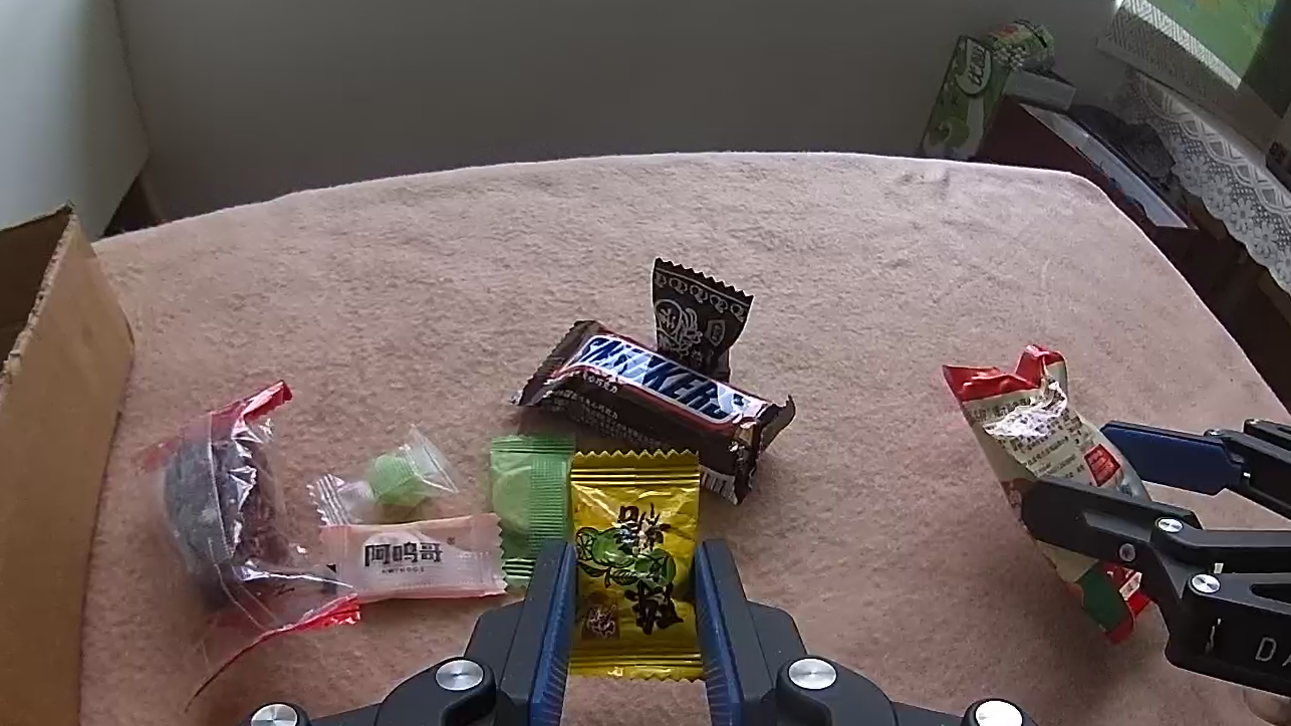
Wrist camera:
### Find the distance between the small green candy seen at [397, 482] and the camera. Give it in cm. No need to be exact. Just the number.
15

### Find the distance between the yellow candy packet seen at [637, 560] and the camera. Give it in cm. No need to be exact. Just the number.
12

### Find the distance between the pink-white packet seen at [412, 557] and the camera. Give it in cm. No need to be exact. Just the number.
15

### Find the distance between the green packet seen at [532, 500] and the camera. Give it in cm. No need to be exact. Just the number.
16

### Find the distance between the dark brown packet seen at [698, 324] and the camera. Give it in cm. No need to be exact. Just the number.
17

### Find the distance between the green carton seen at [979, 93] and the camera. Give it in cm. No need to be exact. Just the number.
74

